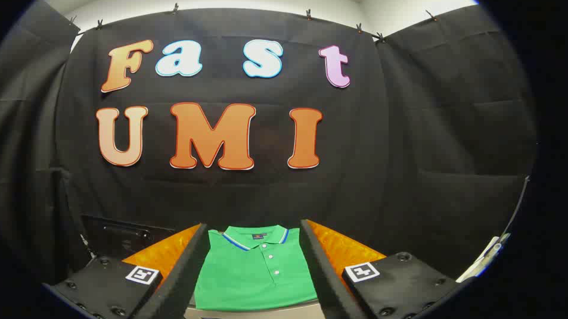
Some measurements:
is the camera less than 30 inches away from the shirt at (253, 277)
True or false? true
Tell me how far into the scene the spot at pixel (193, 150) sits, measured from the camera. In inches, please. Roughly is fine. 31
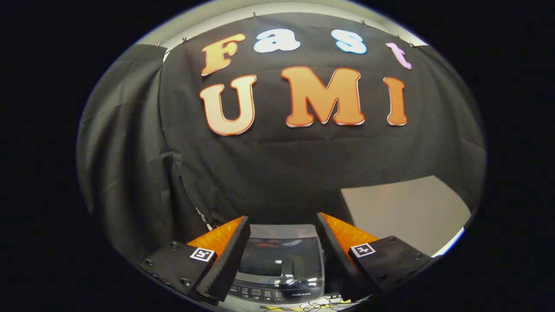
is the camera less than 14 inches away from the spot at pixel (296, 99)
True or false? false
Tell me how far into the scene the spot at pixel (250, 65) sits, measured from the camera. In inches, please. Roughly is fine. 21
